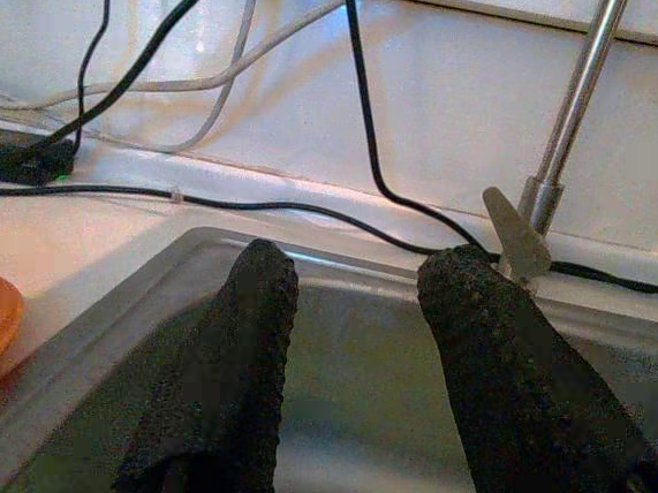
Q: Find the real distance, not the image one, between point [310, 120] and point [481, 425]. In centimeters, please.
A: Approx. 36.2 centimetres
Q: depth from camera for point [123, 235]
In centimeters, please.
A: Approx. 34.9 centimetres
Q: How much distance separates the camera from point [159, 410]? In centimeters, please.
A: Approx. 6.1 centimetres
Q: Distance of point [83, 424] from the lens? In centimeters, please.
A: Approx. 20.3 centimetres
